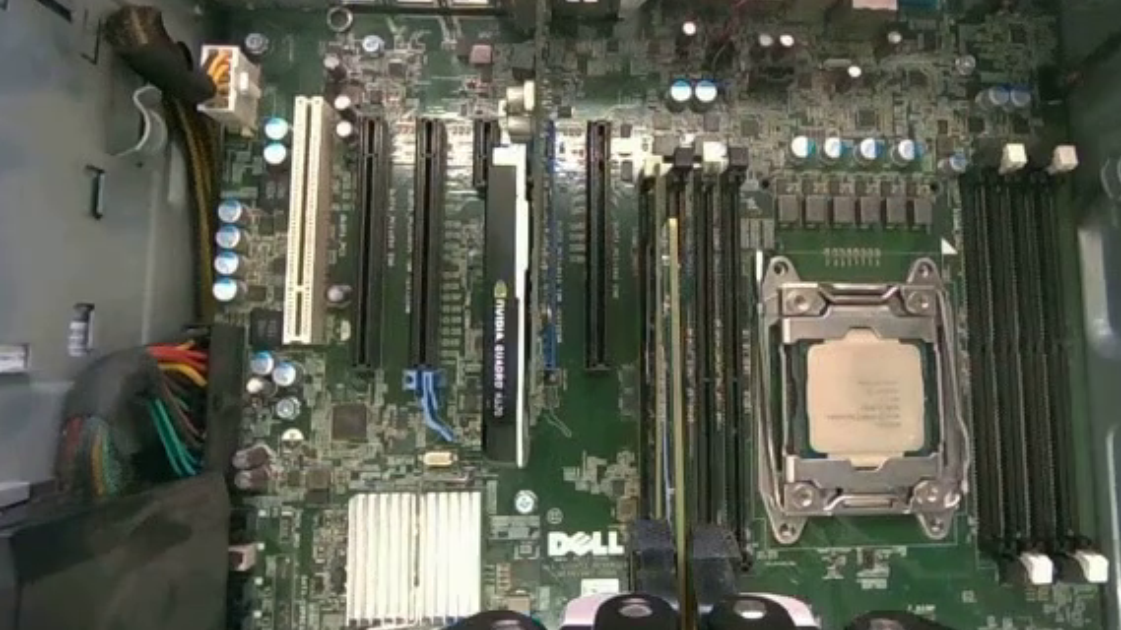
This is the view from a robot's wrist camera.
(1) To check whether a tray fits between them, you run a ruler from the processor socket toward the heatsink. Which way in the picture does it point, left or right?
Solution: Left.
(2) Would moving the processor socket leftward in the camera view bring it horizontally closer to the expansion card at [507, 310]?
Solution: Yes.
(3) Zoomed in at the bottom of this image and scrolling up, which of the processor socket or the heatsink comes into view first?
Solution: The heatsink.
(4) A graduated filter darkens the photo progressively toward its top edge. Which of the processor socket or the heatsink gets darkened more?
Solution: The processor socket.
